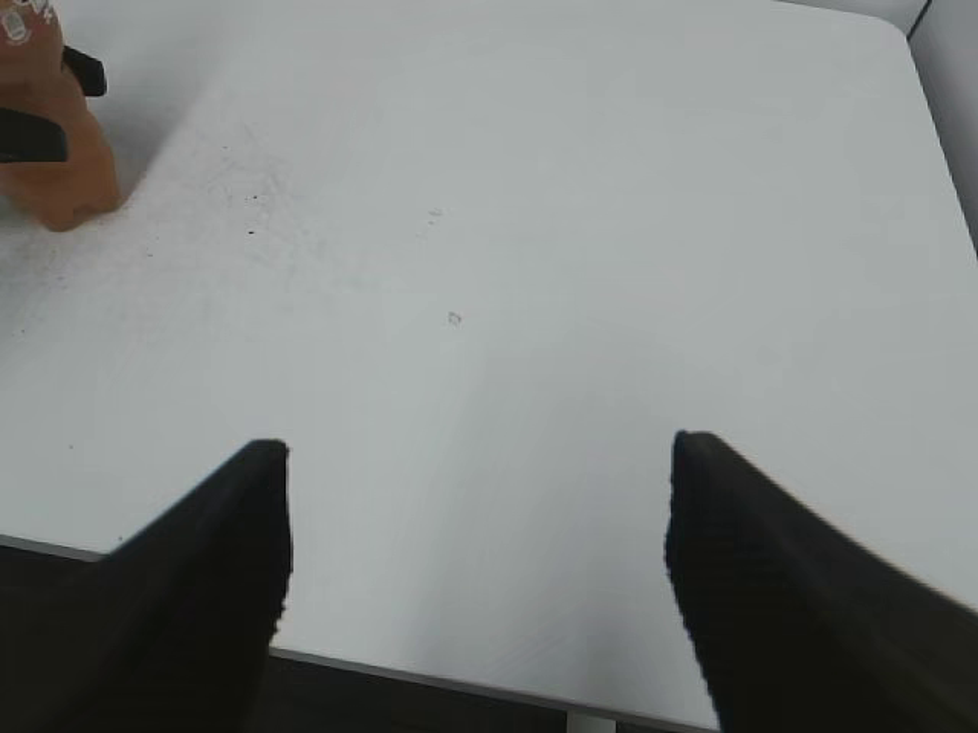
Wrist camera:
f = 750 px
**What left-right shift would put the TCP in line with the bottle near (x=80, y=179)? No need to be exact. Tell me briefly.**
Around 22cm left.

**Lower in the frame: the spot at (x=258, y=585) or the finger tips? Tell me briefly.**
In the frame, the spot at (x=258, y=585) appears lower than the finger tips.

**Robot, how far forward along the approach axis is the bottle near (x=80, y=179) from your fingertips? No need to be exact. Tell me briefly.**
32cm more.

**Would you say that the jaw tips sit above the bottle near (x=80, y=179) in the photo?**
No.

